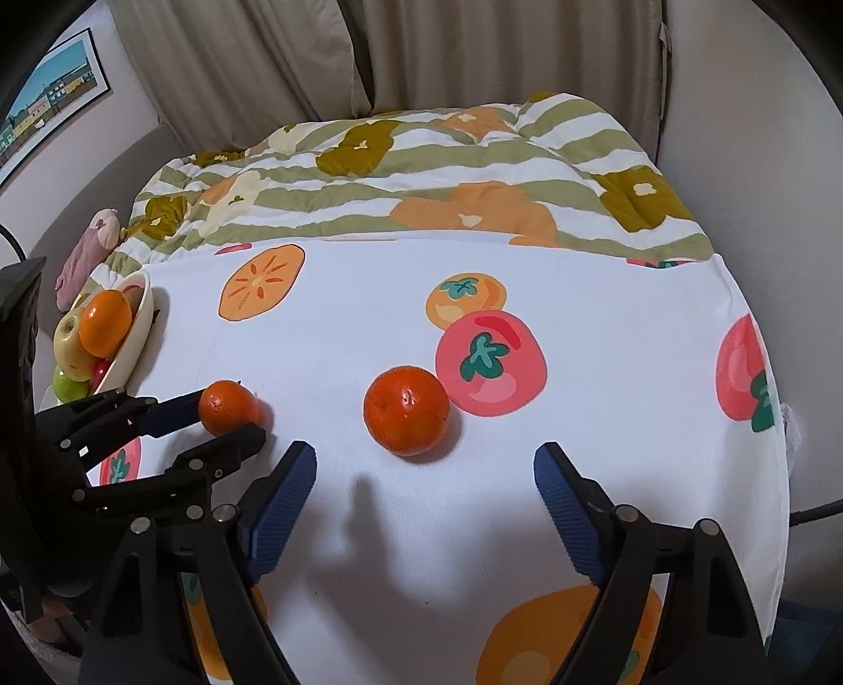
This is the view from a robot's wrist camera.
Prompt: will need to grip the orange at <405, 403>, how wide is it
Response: 35 mm

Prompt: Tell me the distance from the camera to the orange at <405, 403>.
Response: 128 mm

